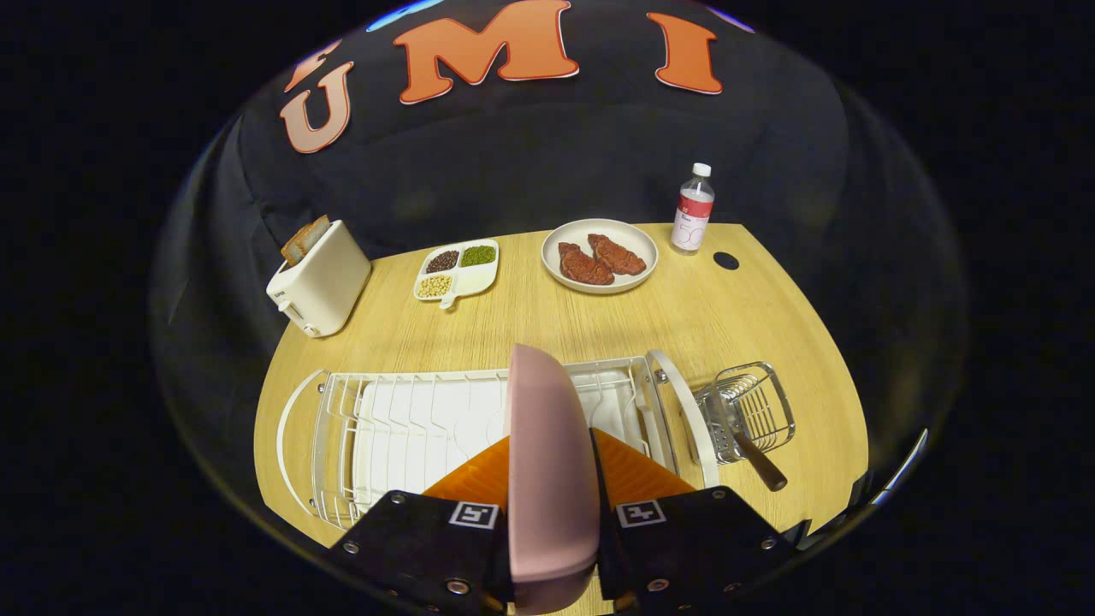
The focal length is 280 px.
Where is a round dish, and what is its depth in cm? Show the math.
Position in the image: (625, 233)
Endpoints: (542, 252), (657, 260)
Apparent size = √((657 - 542)² + (260 - 252)²) = 115 px
True size ≈ 19.0 cm
Distance from the camera = focal length × true size / apparent size = 280 × 19.0 / 115 = 46.3 cm
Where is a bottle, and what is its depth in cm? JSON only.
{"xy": [697, 193], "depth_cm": 35.8}
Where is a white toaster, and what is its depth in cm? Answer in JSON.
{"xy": [317, 275], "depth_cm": 32.6}
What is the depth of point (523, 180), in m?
0.498
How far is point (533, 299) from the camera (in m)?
0.407
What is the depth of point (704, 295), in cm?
38.8
